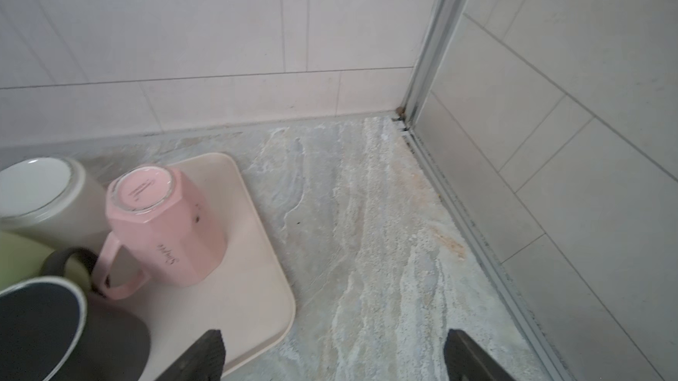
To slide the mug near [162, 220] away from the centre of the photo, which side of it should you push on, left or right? right
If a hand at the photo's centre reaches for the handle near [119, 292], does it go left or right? left
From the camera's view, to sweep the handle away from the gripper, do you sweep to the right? no
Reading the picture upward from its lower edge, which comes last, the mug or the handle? the mug
